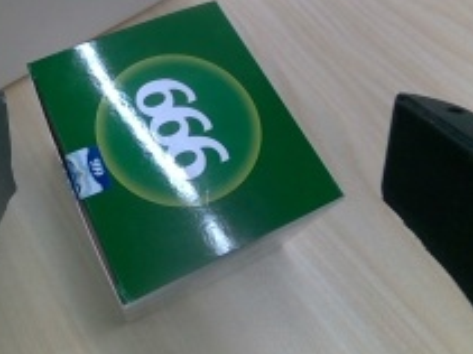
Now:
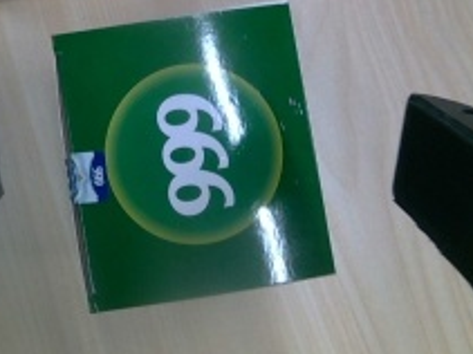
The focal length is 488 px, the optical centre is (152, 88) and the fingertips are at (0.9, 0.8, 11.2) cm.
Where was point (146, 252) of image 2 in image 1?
[160, 223]
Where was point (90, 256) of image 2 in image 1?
[103, 247]
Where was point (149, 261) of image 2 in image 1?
[165, 231]
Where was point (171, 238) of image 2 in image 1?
[181, 203]
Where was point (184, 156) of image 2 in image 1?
[171, 129]
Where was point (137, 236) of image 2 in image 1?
[148, 211]
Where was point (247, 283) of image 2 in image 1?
[267, 229]
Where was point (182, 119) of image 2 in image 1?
[159, 100]
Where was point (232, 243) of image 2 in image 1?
[239, 193]
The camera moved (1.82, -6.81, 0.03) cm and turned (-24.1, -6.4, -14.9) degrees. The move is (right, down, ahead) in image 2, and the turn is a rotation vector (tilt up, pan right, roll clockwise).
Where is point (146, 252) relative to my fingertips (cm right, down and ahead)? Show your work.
Same point in image 1: (160, 223)
Lens distortion: small
Without the rotation = (160, 223) rotated by (24.1, 6.4, 14.9) degrees = (206, 21)
Parallax in y = 21 - 252 = -231 px
Pixels from centre = 21 - 88 = -67 px
Depth = (focal length * move down - pixels from centre * move ahead) / parallax = (488 * (-6.81) - (-67) * 0.03) / (-231) = (-3323.28 - (-2.01)) / (-231) = -3321.27 / (-231) = 14.4 cm
Right of the camera = (x - centre x) * depth / focal length = (146 - 152) * 14.4 / 488 = -0.2 cm
Down from the camera = (y - centre y) * depth / focal length = (252 - 88) * 14.4 / 488 = 4.8 cm
Offset = (right, down, depth) - fingertips = (-0.2, 4.8, 14.4) - (0.9, 0.8, 11.2) = (-1.1, 4.0, 3.2) cm
Is that point where the fingertips would close? no
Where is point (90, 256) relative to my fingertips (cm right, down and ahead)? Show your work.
Same point in image 1: (103, 247)
Lens distortion: small
Without the rotation = (103, 247) rotated by (24.1, 6.4, 14.9) degrees = (148, 28)
Parallax in y = 28 - 256 = -228 px
Pixels from centre = 28 - 88 = -60 px
Depth = (focal length * move down - pixels from centre * move ahead) / parallax = (488 * (-6.81) - (-60) * 0.03) / (-228) = (-3323.28 - (-1.8)) / (-228) = -3321.48 / (-228) = 14.6 cm
Right of the camera = (x - centre x) * depth / focal length = (90 - 152) * 14.6 / 488 = -1.9 cm
Down from the camera = (y - centre y) * depth / focal length = (256 - 88) * 14.6 / 488 = 5.0 cm
Offset = (right, down, depth) - fingertips = (-1.9, 5.0, 14.6) - (0.9, 0.8, 11.2) = (-2.8, 4.2, 3.4) cm
Is that point where the fingertips would close? no
